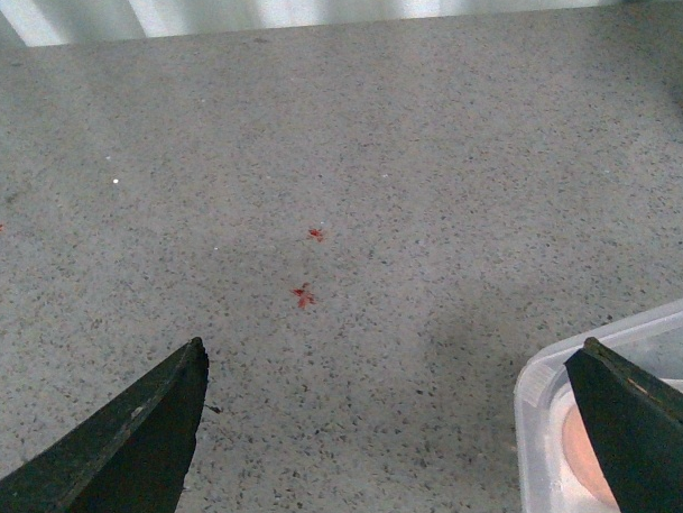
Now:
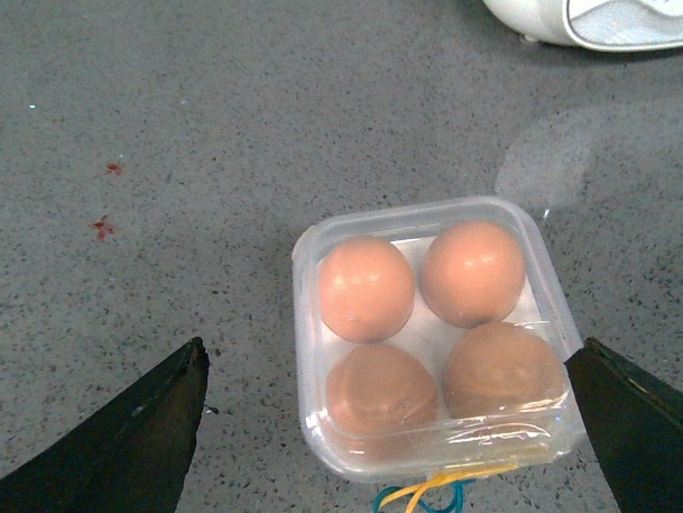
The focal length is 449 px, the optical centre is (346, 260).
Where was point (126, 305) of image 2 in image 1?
[325, 387]
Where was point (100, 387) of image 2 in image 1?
[297, 476]
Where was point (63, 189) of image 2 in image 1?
[264, 247]
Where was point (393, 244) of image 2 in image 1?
hidden
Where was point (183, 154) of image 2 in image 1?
[384, 231]
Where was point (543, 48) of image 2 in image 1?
out of view
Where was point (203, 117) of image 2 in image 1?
[404, 194]
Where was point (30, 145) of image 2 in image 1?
[235, 198]
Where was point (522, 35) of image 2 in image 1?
out of view
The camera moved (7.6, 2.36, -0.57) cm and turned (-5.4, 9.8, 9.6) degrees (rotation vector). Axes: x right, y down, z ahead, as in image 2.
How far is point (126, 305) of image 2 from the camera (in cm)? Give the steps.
In image 1: (325, 387)
Lens distortion: small
Corrected for the turn = (325, 387) rotated by (5.4, -9.8, -9.6) degrees = (266, 353)
Parallax in x = 266 - 126 = 140 px
Pixels from centre = 266 - 346 = -80 px
Depth = (focal length · move right - pixels from centre · move ahead) / parallax = (449 · 7.6 - (-80) · (-0.57)) / 140 = (3412.4 - 45.6) / 140 = 3366.8 / 140 = 24.0 cm
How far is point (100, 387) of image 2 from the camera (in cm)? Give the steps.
In image 1: (297, 476)
Lens distortion: small
Corrected for the turn = (297, 476) rotated by (5.4, -9.8, -9.6) degrees = (254, 442)
Parallax in x = 254 - 100 = 154 px
Pixels from centre = 254 - 346 = -92 px
Depth = (focal length · move right - pixels from centre · move ahead) / parallax = (449 · 7.6 - (-92) · (-0.57)) / 154 = (3412.4 - 52.44) / 154 = 3359.96 / 154 = 21.8 cm
